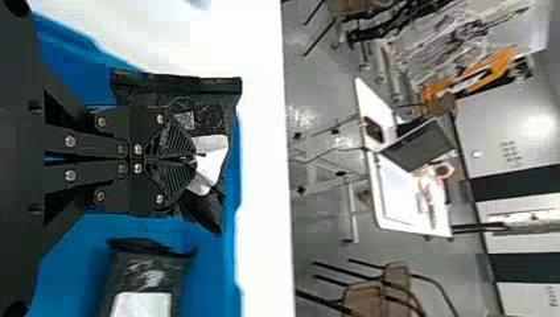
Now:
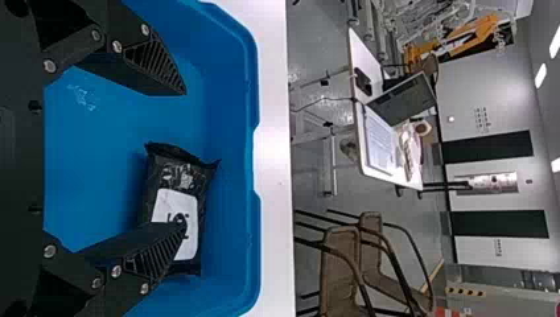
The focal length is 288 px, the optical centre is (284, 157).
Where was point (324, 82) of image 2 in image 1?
[334, 131]
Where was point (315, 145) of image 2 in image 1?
[330, 193]
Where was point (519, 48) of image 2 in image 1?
[540, 80]
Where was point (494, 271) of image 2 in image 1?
out of view
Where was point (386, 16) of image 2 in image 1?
[397, 59]
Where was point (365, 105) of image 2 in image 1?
[377, 153]
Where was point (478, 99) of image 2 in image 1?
[503, 133]
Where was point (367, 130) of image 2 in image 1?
[382, 179]
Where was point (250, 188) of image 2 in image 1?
[231, 281]
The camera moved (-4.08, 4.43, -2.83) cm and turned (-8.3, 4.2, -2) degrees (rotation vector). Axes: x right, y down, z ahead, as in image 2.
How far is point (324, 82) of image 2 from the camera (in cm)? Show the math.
Match in image 1: (334, 131)
Lens distortion: small
With the camera's turn undone = (334, 131) rotated by (8.3, -4.2, 2) degrees = (315, 90)
Disparity in x = 315 - 324 = -9 px, too small to triangulate
Depth ~ 128.7 cm
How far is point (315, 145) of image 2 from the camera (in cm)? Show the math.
Match in image 1: (330, 193)
Lens distortion: small
With the camera's turn undone = (330, 193) rotated by (8.3, -4.2, 2) degrees = (308, 152)
Disparity in x = 308 - 315 = -7 px, too small to triangulate
Depth ~ 226.9 cm
